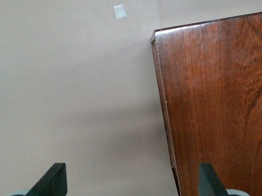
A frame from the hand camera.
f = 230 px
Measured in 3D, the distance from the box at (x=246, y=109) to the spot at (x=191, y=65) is 115 mm.
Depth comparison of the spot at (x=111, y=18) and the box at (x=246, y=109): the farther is the spot at (x=111, y=18).
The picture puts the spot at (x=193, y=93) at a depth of 354 mm.
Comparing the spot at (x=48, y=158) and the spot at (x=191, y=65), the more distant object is the spot at (x=48, y=158).
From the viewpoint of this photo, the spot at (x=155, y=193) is 618 mm away.
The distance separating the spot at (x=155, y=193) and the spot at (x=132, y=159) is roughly 115 mm.
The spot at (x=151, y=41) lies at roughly 497 mm from the camera.
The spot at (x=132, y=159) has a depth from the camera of 602 mm.
